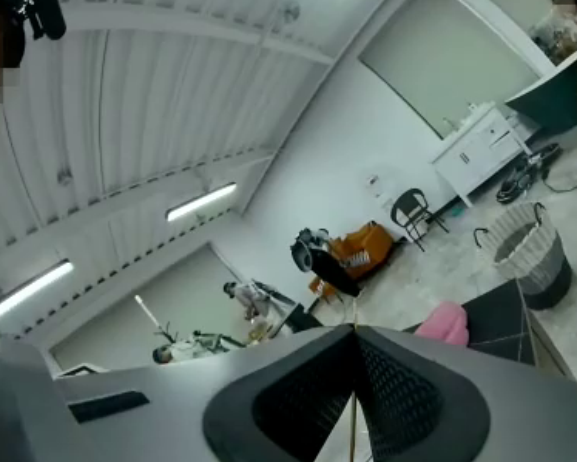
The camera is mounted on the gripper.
Q: For this image, determine the depth of the surface at (384, 231). (in meters) No need to be exact.
A: 3.5
Q: Which lies at the greater depth: the surface at (263, 84) or the surface at (175, 306)?
A: surface at (175, 306)
Q: Tell me the distance from the camera to the surface at (344, 181). (in meters) No need to be exact.
A: 3.6
Q: The surface at (563, 217) further away than the surface at (247, 11)?
A: no
Q: Where along the depth axis is the surface at (312, 130), counting from the camera (meters)? No need to be exact.
A: 3.6
Q: Could you tell me how far apart the surface at (384, 231) and the surface at (312, 130) really are (meters)? No need to be exact.
A: 2.0
